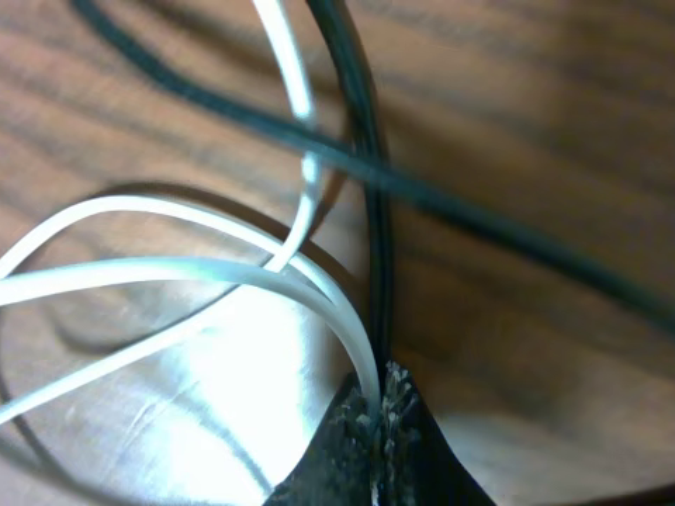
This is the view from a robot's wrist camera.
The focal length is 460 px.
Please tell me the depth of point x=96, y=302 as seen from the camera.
approx. 10.6 cm
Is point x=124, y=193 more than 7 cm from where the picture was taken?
yes
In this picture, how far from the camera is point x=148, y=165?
approx. 9.9 cm
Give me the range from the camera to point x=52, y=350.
approx. 11.0 cm
